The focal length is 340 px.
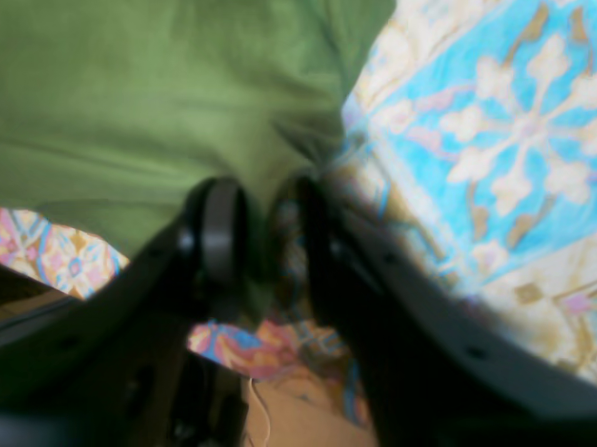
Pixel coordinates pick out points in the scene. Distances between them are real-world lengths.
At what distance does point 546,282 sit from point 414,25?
117 millimetres

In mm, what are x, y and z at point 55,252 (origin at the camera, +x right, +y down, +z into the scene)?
(-185, 22, 245)

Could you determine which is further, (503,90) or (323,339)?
(323,339)

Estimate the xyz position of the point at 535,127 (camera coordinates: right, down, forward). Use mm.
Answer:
(89, -37, 138)

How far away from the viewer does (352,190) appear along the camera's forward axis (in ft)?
0.532

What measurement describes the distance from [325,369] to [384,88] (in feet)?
0.463

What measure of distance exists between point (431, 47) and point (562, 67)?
4.7 centimetres

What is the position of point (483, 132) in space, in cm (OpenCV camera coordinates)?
(7.3, -3.7, 14.3)

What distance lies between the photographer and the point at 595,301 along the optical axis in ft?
0.459

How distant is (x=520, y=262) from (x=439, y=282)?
0.103ft

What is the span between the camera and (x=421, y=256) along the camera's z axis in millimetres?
157

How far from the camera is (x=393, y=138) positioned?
0.507ft

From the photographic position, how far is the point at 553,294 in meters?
0.144

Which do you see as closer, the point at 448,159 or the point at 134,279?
the point at 134,279

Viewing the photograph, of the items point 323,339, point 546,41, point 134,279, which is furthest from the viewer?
point 323,339

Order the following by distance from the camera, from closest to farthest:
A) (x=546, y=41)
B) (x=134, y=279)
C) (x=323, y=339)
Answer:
(x=134, y=279)
(x=546, y=41)
(x=323, y=339)

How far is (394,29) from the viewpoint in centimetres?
14.9

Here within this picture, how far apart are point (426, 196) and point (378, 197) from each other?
0.79 inches

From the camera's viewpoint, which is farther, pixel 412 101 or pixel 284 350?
pixel 284 350

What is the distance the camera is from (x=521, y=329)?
5.88 inches

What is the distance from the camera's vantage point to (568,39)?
131 millimetres

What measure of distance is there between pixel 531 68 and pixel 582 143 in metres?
0.033

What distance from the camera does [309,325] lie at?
0.597 feet
